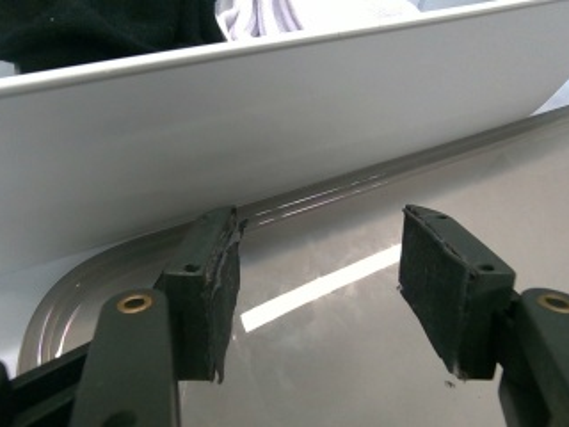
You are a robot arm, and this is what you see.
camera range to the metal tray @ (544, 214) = 172 millimetres.
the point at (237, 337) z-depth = 125 millimetres.
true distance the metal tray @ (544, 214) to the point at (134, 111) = 174 millimetres.
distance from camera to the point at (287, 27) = 128 millimetres.
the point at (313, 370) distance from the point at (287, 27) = 113 millimetres.
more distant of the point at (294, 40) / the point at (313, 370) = The point at (313, 370).
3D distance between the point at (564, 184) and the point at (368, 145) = 107 millimetres.
